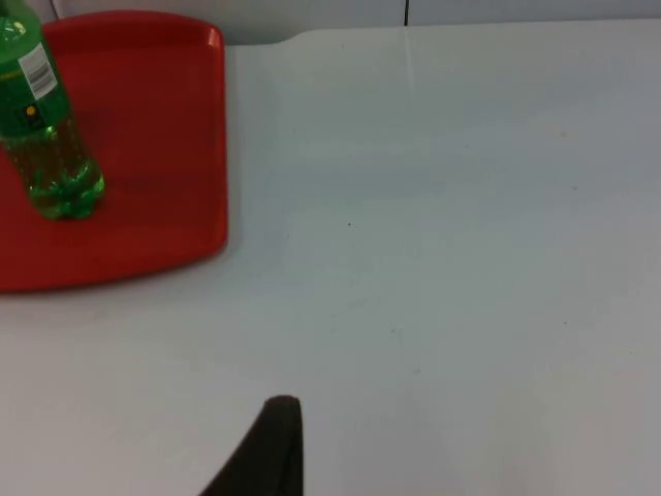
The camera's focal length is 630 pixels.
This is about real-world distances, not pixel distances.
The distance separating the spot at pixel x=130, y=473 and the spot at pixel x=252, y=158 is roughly 12 inches.
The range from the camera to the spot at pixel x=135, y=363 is 18 inches.
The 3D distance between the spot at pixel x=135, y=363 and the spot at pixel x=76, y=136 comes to 8 inches.
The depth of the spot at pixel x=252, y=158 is 23 inches.
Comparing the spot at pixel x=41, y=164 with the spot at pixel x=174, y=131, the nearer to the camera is the spot at pixel x=41, y=164.
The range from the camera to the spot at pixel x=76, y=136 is 20 inches.
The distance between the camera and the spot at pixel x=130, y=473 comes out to 16 inches.
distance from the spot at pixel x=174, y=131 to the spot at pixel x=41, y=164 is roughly 6 inches
